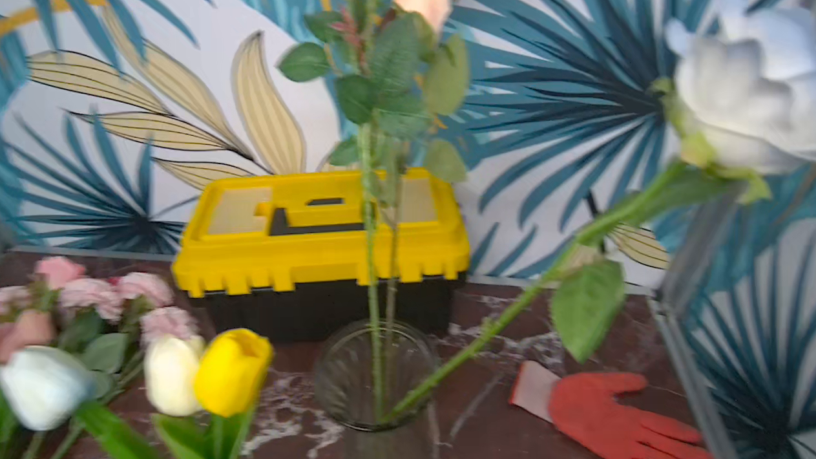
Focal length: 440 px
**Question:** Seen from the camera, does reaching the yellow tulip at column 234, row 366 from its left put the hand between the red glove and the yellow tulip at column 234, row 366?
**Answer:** no

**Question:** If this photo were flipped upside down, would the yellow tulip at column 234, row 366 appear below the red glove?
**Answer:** yes

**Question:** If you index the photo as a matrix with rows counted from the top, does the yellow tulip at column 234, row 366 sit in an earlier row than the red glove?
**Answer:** yes

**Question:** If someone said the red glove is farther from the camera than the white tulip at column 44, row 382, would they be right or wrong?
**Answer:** right

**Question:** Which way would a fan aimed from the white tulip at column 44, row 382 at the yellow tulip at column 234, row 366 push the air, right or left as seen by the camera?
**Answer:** right

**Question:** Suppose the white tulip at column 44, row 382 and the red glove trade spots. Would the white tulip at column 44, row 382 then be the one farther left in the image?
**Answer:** no

